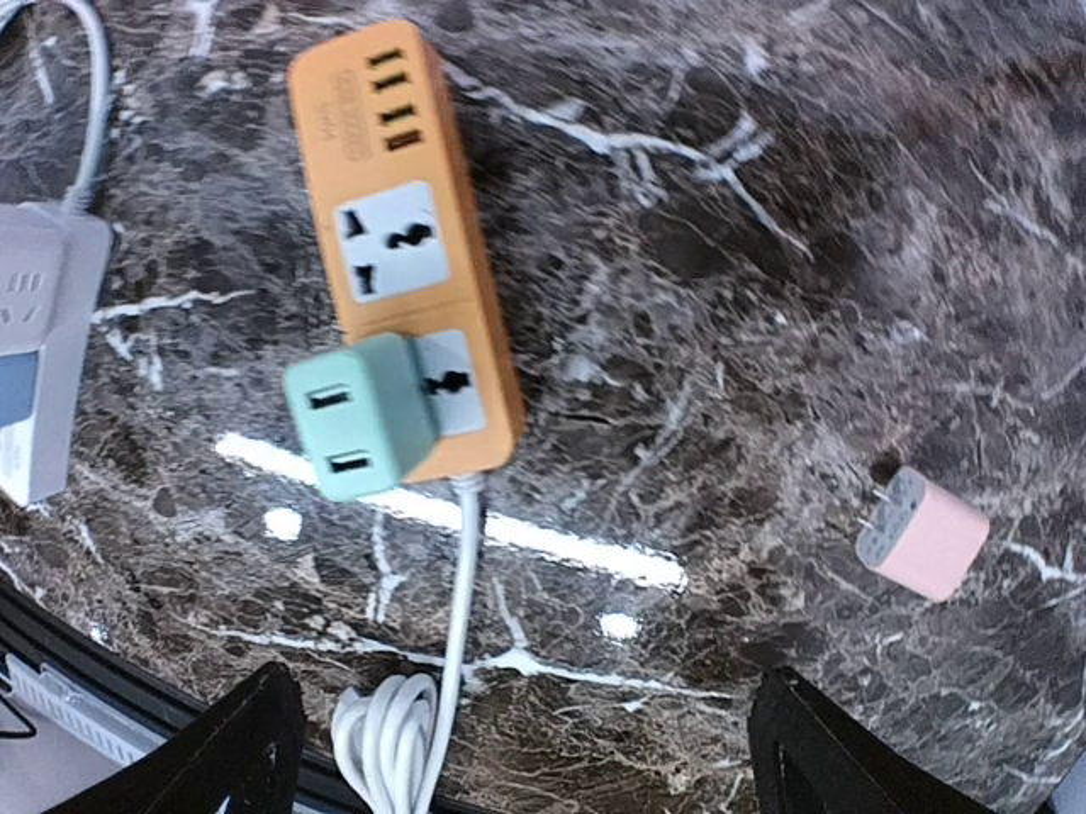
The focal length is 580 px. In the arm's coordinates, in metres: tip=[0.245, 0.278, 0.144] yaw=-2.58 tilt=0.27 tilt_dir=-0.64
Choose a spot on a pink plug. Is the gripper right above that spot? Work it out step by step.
Pink plug: at (922, 541)
Going straight down, the gripper lands at: (564, 477)
Offset right in the image ~ 0.141 m
Offset up in the image ~ -0.017 m
Image right, in the arm's axes = (cos(yaw), sin(yaw)) = (cos(-2.58), sin(-2.58)) = (-0.846, -0.533)
Image up, in the arm's axes = (-sin(yaw), cos(yaw)) = (0.533, -0.846)
Move = offset right * image right + offset up * image up = 0.141 * (-0.846, -0.533) + (-0.017) * (0.533, -0.846) = (-0.128, -0.061) m
Goal = tip + move = (0.245, 0.278) + (-0.128, -0.061) = (0.117, 0.217) m
Distance to move = sqrt((-0.128)**2 + (-0.061)**2) = 0.142 m
Lined up (within 0.02 m)? 0.142 >= 0.02, so no
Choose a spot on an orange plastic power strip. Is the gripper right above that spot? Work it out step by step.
Orange plastic power strip: at (375, 119)
Going straight down, the gripper lands at: (564, 477)
Offset right in the image ~ -0.059 m
Offset up in the image ~ 0.129 m
Image right, in the arm's axes = (cos(yaw), sin(yaw)) = (cos(-2.58), sin(-2.58)) = (-0.846, -0.533)
Image up, in the arm's axes = (-sin(yaw), cos(yaw)) = (0.533, -0.846)
Move = offset right * image right + offset up * image up = -0.059 * (-0.846, -0.533) + 0.129 * (0.533, -0.846) = (0.119, -0.078) m
Goal = tip + move = (0.245, 0.278) + (0.119, -0.078) = (0.364, 0.200) m
Distance to move = sqrt(0.119**2 + (-0.078)**2) = 0.142 m
Lined up (within 0.02 m)? 0.142 >= 0.02, so no
